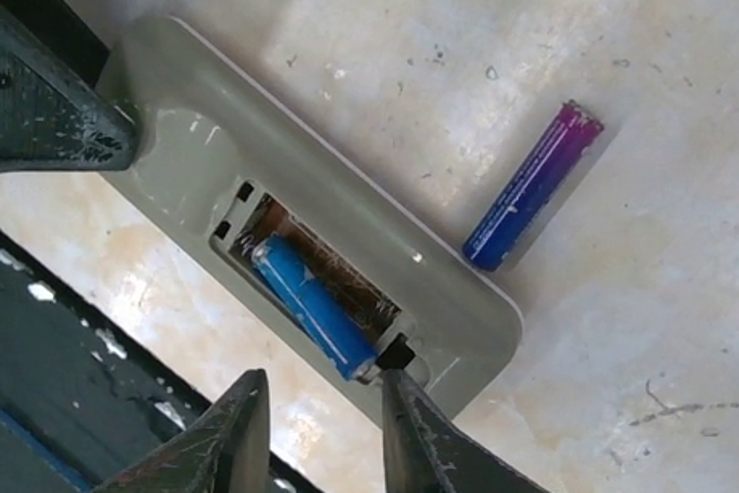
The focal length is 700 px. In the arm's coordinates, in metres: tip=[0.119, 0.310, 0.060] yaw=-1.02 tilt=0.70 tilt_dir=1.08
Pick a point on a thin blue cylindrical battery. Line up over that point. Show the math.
Thin blue cylindrical battery: pixel (327, 324)
Going straight down, the gripper lands at: (370, 340)
Gap right in the image ≈ -0.010 m
Gap up in the image ≈ 0.003 m
Image right, in the arm's axes = (cos(yaw), sin(yaw)) = (cos(-1.02), sin(-1.02)) = (0.523, -0.852)
Image up, in the arm's axes = (-sin(yaw), cos(yaw)) = (0.852, 0.523)
Move = gap right × image right + gap up × image up = -0.010 × (0.523, -0.852) + 0.003 × (0.852, 0.523) = (-0.003, 0.010) m
Target = tip + move = (0.119, 0.310) + (-0.003, 0.010) = (0.116, 0.320) m
Distance to move = √((-0.003)² + 0.010²) = 0.010 m
Lined up to begin with (within 0.02 m)? 0.010 < 0.02, so yes
